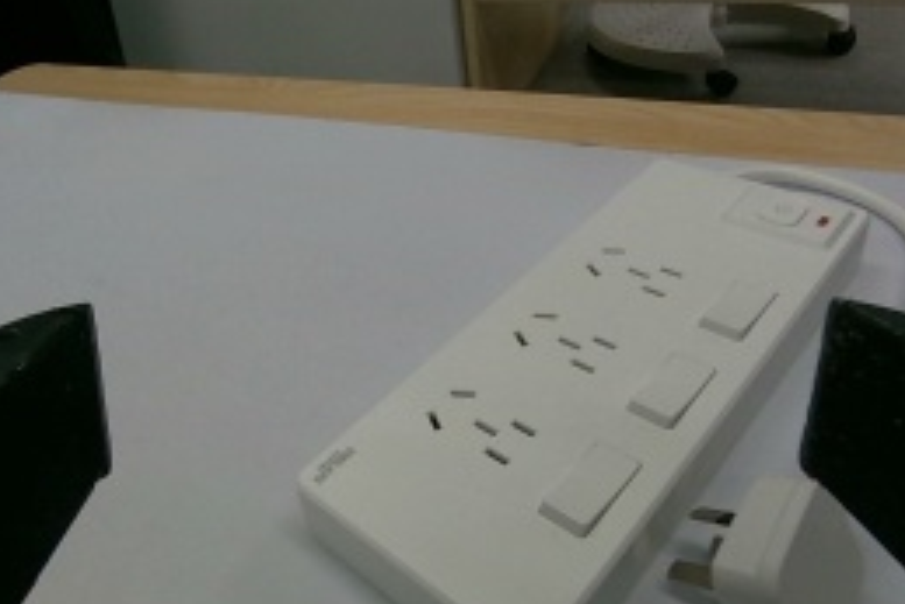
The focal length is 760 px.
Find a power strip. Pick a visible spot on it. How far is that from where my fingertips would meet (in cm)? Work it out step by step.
Where the fingertips would meet: pixel (446, 323), depth ≈ 11.2 cm
Power strip: pixel (497, 497), depth ≈ 20.4 cm
Ahead = object depth − fingertip depth = 20.4 − 11.2 = 9.2 cm
Right of the fingertips ≈ 2.1 cm
Down from the fingertips ≈ 5.2 cm
Straight-line distance = √(ahead² + right² + down²) = √(9.2² + 2.1² + 5.2²) = 10.8 cm
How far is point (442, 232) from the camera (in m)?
0.350
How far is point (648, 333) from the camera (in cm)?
24.4
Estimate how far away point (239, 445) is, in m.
0.266
